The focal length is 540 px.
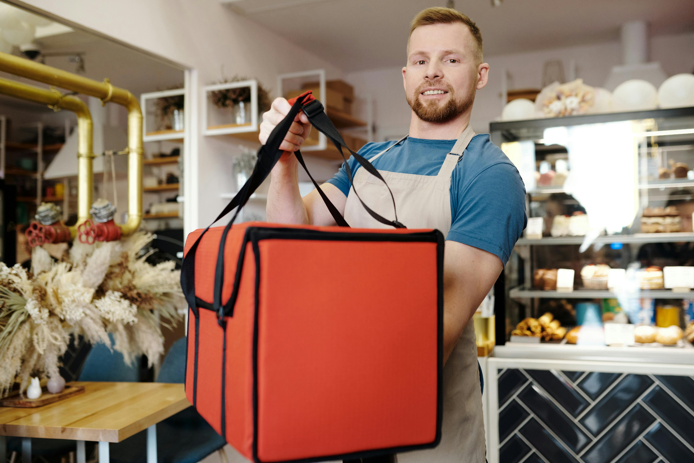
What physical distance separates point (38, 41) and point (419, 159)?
2.12 metres

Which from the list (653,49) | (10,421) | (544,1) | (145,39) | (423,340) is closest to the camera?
(423,340)

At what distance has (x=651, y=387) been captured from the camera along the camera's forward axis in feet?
7.96

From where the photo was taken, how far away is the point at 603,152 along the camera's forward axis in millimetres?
2707

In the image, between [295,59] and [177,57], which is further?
[295,59]

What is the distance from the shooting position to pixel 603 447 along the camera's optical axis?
2467 millimetres

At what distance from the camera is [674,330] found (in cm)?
256

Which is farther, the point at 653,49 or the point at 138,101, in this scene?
the point at 653,49

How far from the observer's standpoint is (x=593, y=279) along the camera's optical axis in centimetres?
273

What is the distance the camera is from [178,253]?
319 cm

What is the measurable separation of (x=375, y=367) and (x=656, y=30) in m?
4.73

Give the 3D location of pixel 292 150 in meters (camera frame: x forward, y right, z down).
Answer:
(0.81, -0.08, -0.12)

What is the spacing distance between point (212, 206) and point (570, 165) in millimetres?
2135

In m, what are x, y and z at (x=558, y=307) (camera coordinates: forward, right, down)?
(2.85, 1.12, 0.40)

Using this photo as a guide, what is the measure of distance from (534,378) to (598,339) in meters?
0.41

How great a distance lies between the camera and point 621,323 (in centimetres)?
267

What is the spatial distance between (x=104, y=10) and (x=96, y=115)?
1.69 feet

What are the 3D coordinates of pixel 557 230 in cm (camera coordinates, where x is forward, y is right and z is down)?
(277, 109, 0)

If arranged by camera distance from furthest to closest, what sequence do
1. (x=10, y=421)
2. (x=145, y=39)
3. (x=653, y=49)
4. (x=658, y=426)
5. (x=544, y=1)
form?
(x=653, y=49) > (x=544, y=1) > (x=145, y=39) > (x=658, y=426) > (x=10, y=421)

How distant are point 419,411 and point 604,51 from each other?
15.7 feet

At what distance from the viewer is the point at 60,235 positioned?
210 cm

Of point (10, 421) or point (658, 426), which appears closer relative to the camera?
point (10, 421)

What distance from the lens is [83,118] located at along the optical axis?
2.30m
